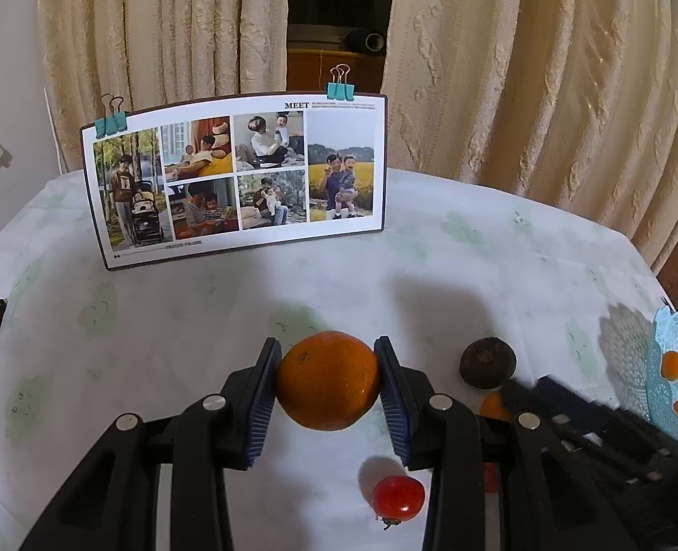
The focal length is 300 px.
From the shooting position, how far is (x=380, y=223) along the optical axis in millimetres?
315

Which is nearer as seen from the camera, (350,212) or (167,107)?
(167,107)

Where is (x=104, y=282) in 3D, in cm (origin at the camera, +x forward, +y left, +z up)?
(22.5, 22.4, -0.8)

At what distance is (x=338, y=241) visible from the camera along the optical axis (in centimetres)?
30.0

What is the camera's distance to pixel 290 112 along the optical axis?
0.770 feet

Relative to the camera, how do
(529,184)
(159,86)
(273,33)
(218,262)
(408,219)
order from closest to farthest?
(218,262) → (408,219) → (273,33) → (159,86) → (529,184)

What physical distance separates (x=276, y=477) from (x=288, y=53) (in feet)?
2.19

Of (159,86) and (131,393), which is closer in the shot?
(131,393)

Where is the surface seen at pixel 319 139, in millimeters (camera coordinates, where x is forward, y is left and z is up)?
(255, 17, 124)

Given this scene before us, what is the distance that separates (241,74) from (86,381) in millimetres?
513

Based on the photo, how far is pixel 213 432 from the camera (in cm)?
6.5

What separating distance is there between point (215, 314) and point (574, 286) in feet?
1.30

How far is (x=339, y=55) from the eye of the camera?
1.621ft

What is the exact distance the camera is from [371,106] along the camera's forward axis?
0.833 ft

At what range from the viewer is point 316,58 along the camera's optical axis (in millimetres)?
497

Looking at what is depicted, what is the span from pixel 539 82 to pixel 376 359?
624 mm

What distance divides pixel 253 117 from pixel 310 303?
0.547ft

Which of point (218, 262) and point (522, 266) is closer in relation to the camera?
point (218, 262)

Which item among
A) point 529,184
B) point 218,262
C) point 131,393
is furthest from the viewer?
point 529,184

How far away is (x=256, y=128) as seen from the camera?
0.760ft

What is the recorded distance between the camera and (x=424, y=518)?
12.8 cm

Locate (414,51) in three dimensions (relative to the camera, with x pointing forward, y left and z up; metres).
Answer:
(0.443, -0.150, 0.424)

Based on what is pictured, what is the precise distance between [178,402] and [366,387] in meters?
0.14
